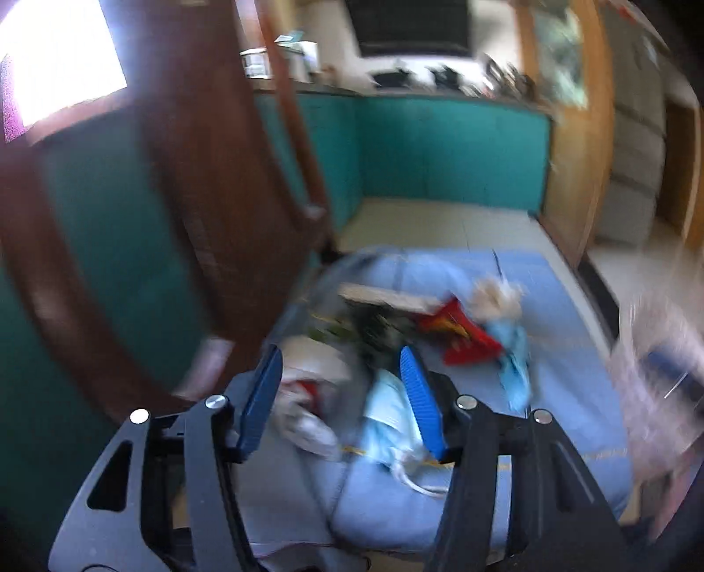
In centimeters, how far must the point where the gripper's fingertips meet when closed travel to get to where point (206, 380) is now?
10.4

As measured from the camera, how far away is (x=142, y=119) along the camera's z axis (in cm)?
11.6

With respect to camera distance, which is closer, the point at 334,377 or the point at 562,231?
the point at 334,377

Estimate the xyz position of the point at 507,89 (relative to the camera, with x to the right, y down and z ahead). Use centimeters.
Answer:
(113.1, -131.3, 121.7)

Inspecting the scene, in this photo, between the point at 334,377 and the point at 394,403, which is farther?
the point at 334,377

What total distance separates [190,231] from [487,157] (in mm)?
1750

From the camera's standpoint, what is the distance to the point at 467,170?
146.9 centimetres

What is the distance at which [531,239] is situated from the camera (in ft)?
4.277

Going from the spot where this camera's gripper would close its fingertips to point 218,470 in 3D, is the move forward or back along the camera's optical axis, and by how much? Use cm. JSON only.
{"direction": "back", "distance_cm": 8.5}

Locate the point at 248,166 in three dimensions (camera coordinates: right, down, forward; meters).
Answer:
(-0.090, -0.115, 0.237)

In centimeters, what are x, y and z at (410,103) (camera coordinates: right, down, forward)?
(42.2, -108.3, 132.7)

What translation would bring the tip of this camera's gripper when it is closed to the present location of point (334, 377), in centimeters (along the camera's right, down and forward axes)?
(-0.5, 4.3, 8.5)

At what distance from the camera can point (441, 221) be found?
59.57 inches

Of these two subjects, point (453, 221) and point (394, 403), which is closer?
point (394, 403)

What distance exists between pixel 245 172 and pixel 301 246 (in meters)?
0.120

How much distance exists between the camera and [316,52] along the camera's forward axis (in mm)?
887

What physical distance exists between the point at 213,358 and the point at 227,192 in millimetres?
135

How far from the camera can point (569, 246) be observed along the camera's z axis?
3.515 ft

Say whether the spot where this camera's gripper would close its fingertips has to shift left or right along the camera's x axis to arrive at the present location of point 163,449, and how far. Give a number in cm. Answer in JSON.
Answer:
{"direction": "left", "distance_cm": 5.1}

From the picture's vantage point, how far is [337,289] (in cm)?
37.9

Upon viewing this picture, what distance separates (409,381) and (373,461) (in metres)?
0.142

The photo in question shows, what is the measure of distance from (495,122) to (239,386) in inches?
70.93

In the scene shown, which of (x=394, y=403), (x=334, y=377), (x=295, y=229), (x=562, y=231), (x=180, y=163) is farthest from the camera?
(x=562, y=231)

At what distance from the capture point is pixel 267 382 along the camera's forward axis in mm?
89

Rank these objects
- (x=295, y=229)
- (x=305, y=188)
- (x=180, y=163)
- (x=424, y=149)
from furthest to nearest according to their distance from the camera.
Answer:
(x=424, y=149), (x=305, y=188), (x=295, y=229), (x=180, y=163)

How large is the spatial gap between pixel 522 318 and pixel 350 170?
1325 millimetres

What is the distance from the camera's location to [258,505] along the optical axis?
0.486 feet
